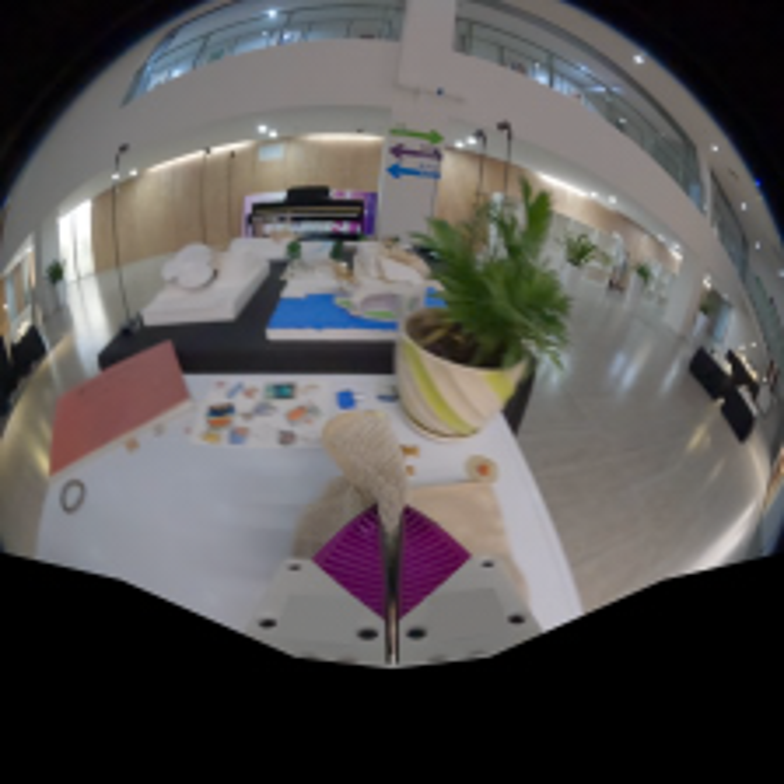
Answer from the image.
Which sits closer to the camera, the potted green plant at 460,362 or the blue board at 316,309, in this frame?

Pretty sure it's the potted green plant.

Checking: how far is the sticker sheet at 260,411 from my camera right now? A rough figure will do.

About 18 inches.

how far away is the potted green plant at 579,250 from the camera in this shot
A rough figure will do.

About 149 inches from the camera.

